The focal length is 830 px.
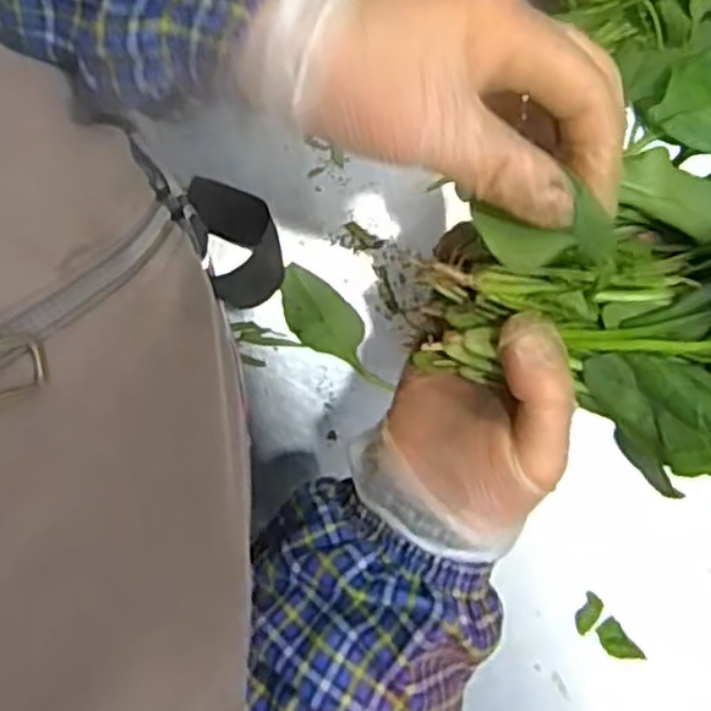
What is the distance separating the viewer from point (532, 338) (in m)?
0.313

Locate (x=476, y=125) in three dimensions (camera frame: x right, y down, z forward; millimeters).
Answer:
(37, -72, 246)

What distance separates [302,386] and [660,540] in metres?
0.245

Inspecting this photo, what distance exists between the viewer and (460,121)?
9.59 inches

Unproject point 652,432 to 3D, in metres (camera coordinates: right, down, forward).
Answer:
(0.106, 0.023, 0.315)

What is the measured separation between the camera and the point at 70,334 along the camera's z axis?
24.2 centimetres

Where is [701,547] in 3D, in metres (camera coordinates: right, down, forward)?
(0.215, 0.109, 0.564)

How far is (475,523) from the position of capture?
350mm

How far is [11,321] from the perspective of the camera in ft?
0.730

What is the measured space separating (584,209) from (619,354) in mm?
78

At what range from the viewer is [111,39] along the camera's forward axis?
0.245 m

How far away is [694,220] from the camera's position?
30.5 cm

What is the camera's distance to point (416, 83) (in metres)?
0.237

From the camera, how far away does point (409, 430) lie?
0.361 m
